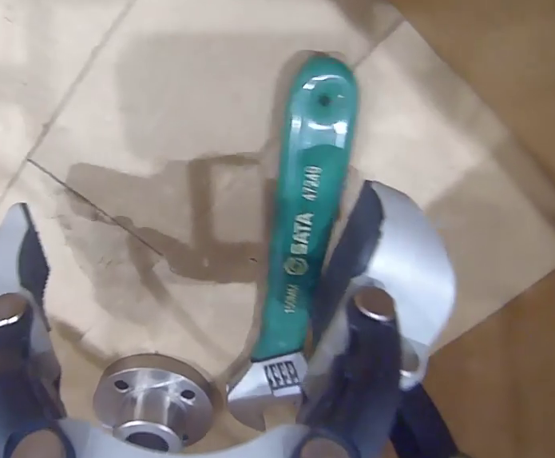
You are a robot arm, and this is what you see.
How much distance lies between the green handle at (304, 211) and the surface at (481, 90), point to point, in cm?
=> approx 6.2cm
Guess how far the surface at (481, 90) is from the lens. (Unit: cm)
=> The camera is 12.1cm from the surface at (481, 90).
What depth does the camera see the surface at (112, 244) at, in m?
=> Looks like 0.140m.
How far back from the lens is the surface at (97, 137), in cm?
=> About 12.0cm from the camera.
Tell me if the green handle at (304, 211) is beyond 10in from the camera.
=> No
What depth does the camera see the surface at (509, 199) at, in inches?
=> It's roughly 5.9in from the lens.
